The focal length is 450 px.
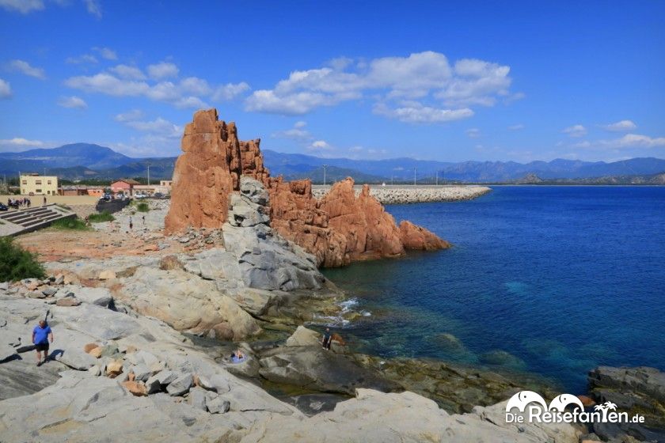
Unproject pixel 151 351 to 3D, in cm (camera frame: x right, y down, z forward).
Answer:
(-758, 545, 1898)

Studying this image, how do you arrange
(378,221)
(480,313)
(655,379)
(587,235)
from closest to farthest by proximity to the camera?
(655,379) < (480,313) < (378,221) < (587,235)

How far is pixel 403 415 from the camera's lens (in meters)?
16.1

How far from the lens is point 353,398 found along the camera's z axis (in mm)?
19219

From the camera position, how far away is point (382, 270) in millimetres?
49344

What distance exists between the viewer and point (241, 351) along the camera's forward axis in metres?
23.0

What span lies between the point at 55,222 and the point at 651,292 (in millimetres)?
61540

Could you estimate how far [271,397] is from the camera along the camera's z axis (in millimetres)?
18000

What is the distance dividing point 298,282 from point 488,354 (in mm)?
16556

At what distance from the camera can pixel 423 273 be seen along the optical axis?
47.3 meters

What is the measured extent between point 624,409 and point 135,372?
21.1m

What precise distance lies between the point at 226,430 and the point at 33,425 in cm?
533

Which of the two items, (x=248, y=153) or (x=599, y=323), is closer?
(x=599, y=323)

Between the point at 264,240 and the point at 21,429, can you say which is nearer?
the point at 21,429

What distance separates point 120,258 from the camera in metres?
34.4

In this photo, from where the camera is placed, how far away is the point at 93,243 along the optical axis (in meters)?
40.8

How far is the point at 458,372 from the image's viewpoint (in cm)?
2366

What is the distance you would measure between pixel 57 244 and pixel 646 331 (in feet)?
153

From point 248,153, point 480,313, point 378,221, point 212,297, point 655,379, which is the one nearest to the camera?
point 655,379

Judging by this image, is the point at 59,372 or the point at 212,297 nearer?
the point at 59,372

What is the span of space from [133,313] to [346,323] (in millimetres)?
13507

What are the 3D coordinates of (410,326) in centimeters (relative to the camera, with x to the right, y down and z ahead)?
(533, 717, 3097)

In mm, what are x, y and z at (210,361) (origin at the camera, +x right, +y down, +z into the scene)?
(-5363, 6127, 19875)
